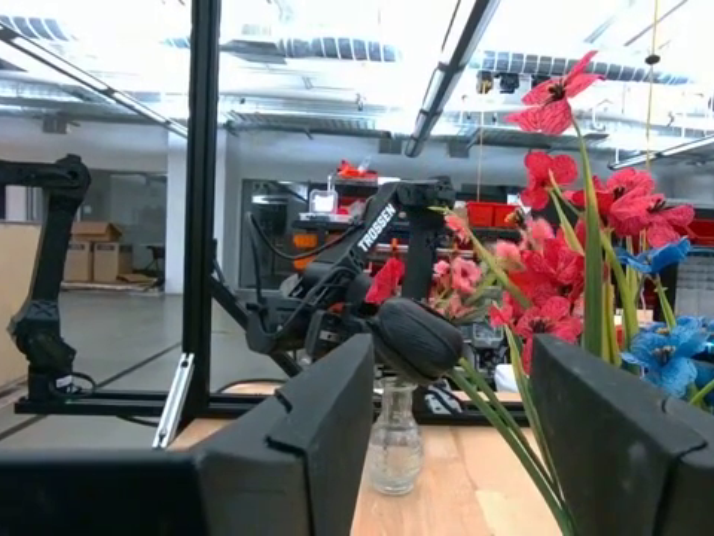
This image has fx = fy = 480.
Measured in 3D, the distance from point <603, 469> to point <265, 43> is 158.3 inches.
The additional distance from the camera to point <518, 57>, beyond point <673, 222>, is 132.4 inches.
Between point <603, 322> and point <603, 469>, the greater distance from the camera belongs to point <603, 322>.
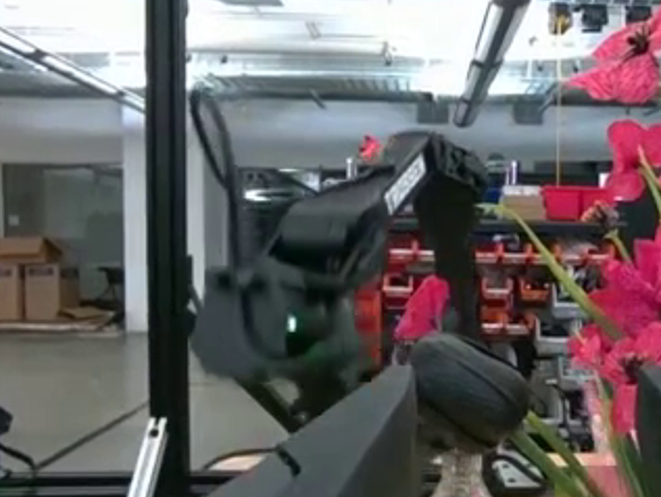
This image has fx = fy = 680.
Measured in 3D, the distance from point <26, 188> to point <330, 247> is 230.3 inches.
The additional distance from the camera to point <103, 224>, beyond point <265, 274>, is 208.7 inches.
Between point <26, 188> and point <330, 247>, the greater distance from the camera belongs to point <26, 188>.
